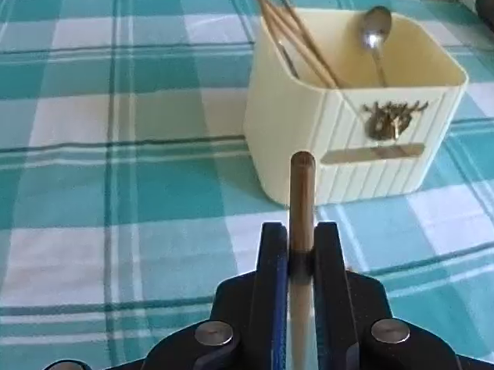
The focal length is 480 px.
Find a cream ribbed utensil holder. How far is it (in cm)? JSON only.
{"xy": [346, 137], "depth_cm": 36.8}
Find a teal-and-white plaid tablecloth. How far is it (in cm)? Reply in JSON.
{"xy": [49, 192], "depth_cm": 36.5}
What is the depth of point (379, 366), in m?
0.067
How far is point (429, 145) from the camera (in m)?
0.407
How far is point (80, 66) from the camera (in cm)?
51.1
